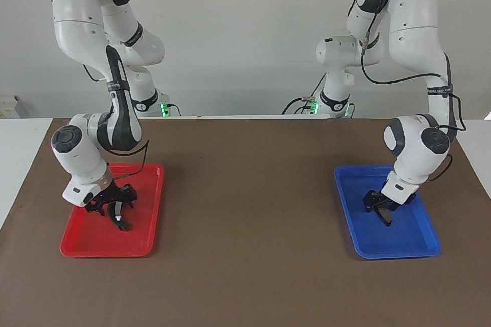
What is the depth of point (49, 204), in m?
0.999
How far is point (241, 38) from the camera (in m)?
1.627
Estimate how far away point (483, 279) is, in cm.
88.8
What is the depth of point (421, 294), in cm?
85.9
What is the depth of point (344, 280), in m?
0.879
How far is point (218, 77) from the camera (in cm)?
182.2
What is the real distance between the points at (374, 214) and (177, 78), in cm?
134.8
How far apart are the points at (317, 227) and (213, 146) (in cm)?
47.7
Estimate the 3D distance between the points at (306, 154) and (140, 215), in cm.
62.2
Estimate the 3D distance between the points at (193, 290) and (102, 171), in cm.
40.2
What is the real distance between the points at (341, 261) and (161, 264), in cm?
52.4
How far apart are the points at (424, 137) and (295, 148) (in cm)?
49.0
